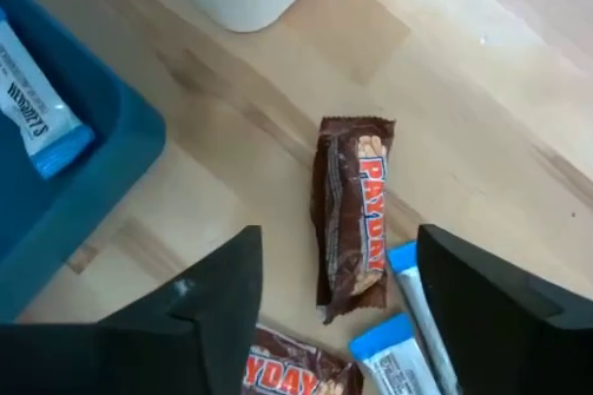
Along the direction of approach, how far does the dark brown bar located at (x=350, y=211) lie ahead of the tips?
71 mm
